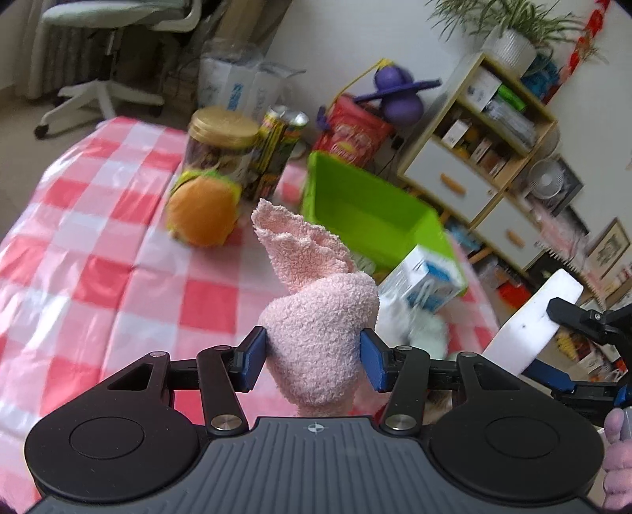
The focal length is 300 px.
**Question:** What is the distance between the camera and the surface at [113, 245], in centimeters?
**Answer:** 25.5

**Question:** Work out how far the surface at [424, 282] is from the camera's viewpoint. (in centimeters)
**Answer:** 28.1

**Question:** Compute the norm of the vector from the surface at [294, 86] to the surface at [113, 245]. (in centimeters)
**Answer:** 126.0

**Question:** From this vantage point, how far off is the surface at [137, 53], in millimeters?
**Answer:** 1055

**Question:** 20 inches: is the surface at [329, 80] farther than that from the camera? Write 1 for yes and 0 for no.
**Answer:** 1

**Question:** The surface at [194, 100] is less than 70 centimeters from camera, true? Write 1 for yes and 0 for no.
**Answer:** 0

